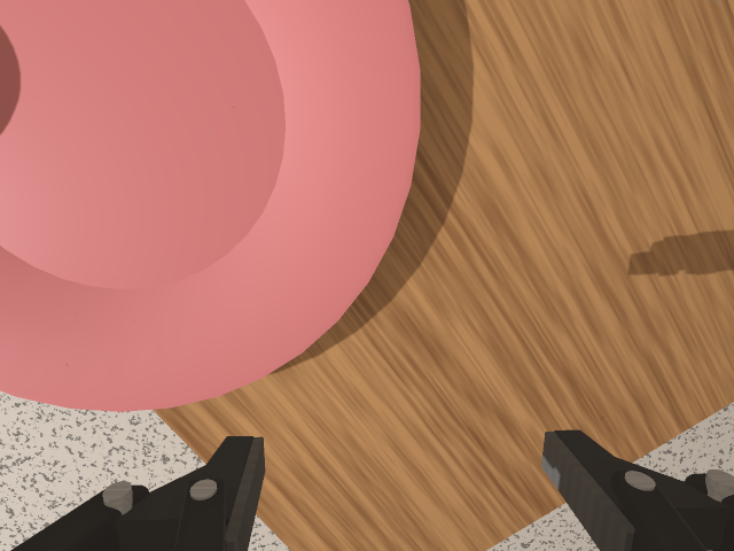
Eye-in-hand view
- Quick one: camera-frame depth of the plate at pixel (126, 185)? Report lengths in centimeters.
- 16.9 cm.
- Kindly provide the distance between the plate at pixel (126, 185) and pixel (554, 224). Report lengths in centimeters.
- 18.4 cm.
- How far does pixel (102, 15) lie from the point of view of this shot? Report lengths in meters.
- 0.153 m.
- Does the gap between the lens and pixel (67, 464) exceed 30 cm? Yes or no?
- No.
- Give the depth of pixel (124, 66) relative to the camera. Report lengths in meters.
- 0.158 m.
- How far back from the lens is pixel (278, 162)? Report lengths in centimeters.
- 17.5 cm.
